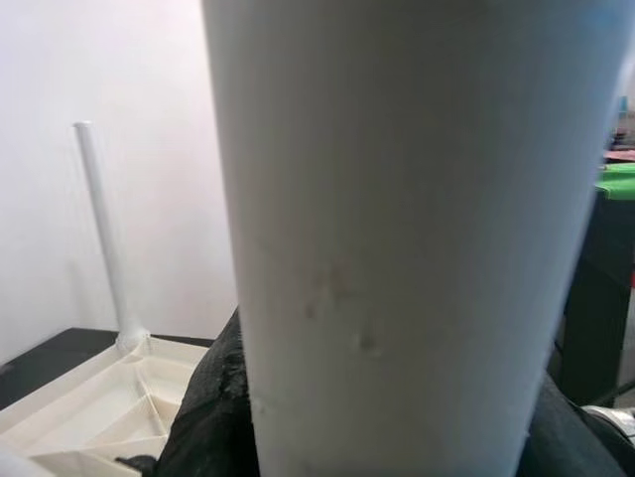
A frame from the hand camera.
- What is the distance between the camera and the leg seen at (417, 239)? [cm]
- 4.9 centimetres
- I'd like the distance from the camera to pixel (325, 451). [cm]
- 6.1 centimetres
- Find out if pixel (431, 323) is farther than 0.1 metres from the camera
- No
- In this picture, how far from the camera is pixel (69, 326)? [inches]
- 32.7 inches
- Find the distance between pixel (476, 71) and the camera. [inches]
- 1.7 inches
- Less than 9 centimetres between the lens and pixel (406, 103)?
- Yes
